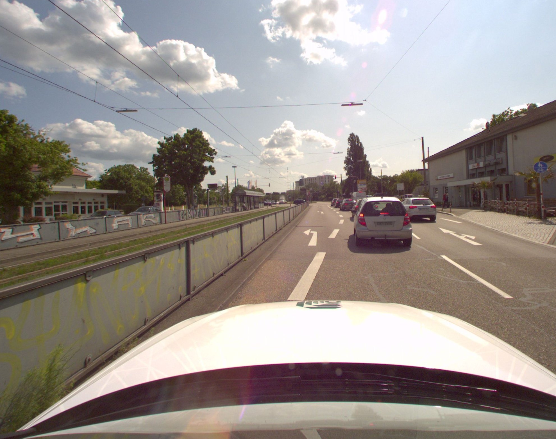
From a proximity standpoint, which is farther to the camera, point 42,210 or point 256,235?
point 42,210

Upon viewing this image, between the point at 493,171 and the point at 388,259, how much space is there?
26.0m

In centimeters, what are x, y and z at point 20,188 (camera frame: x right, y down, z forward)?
(-1981, -254, 2425)

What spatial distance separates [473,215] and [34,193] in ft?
109

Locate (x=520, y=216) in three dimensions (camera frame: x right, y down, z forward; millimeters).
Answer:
(14202, -118, 14194)

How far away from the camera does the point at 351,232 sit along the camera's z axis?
12.0m

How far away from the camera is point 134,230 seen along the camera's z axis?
17818mm

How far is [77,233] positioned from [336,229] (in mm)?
12088

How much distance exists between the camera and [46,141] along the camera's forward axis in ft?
83.7

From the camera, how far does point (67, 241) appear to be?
13.5 metres

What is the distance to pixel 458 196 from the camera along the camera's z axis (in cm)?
2754

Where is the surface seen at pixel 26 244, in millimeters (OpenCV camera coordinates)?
(-9399, 873, 11923)

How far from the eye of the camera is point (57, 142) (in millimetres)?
27758

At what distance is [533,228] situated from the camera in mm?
10188

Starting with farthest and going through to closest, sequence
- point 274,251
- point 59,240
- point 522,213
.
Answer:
point 522,213 > point 59,240 > point 274,251

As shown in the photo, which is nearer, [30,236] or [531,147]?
[30,236]

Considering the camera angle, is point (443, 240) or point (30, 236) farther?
point (30, 236)

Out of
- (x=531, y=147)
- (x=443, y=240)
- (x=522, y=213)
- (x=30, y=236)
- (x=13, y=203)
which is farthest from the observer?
(x=13, y=203)

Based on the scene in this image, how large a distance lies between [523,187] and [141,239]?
2744 centimetres

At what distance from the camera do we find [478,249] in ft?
23.4

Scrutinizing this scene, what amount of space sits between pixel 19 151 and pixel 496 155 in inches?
1565

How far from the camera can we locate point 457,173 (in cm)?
2994

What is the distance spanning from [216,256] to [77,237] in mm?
12059
